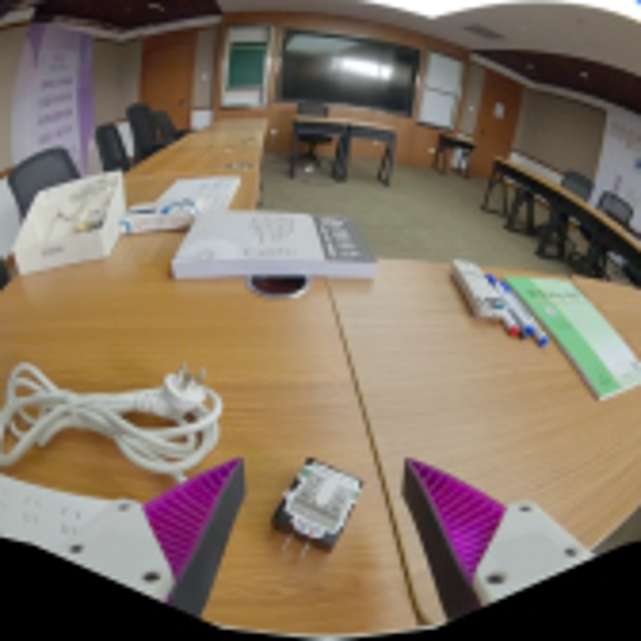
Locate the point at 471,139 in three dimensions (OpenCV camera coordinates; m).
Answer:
(2.834, -3.512, 5.214)

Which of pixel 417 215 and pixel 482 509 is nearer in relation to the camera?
pixel 482 509

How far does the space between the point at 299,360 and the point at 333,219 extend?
0.343m

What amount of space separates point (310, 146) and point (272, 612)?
4.786 meters

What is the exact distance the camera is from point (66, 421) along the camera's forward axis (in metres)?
0.203

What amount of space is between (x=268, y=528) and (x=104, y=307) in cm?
34.1

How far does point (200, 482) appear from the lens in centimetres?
11.6

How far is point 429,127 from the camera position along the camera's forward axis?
503.7cm

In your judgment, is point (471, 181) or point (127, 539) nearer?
point (127, 539)

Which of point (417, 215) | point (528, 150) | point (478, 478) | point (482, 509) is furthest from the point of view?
point (528, 150)

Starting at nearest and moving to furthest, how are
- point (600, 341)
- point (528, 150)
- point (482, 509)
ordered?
1. point (482, 509)
2. point (600, 341)
3. point (528, 150)

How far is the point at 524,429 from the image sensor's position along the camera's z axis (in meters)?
0.278

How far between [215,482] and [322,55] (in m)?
5.764

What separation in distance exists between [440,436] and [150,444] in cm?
23.6

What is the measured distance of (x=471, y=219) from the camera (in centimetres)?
331.5

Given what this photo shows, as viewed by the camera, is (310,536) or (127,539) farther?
(310,536)

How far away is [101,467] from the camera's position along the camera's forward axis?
0.683 feet

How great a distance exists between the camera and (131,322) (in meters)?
0.351

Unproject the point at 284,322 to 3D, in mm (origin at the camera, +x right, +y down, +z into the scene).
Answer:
(-41, 2, 378)

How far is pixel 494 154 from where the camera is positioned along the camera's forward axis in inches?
218.60

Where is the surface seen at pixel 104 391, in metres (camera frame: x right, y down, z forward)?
(-0.211, 0.065, 0.270)

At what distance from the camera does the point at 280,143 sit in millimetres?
4893

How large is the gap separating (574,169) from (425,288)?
20.171 feet
